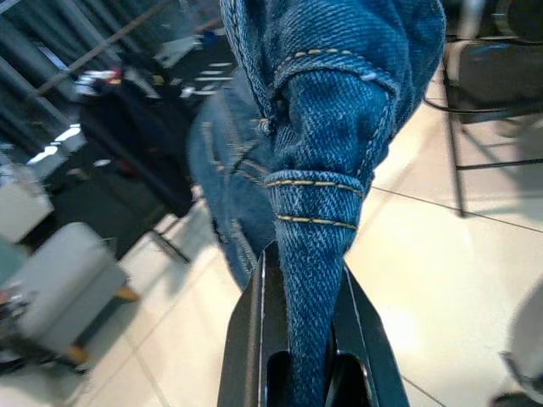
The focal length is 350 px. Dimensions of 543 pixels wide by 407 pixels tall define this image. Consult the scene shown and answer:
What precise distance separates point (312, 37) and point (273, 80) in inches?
0.59

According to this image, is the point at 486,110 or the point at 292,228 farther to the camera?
the point at 486,110

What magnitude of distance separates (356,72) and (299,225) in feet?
0.111

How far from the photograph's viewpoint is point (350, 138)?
0.237 feet

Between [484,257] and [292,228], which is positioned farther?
[484,257]

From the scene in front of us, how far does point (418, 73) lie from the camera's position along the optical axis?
11.4 centimetres

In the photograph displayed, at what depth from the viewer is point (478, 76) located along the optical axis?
37.70 inches

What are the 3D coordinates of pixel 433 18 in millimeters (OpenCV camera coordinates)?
(49, -57, 105)

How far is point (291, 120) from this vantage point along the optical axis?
0.077 m

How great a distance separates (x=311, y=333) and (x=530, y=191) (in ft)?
4.062

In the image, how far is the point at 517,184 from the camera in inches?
42.19

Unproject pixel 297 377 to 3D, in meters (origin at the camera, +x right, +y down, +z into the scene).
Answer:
(0.005, 0.033, 0.066)

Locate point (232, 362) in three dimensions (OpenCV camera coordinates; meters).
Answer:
(-0.008, 0.031, 0.067)

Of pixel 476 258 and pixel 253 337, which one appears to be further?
pixel 476 258

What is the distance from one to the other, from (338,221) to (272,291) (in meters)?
0.019

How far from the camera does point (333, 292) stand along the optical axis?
68mm

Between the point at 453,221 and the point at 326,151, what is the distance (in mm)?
1162

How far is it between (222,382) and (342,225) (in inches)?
1.53

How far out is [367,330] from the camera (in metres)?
0.068

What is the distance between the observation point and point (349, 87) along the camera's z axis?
72mm

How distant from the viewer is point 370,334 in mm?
68
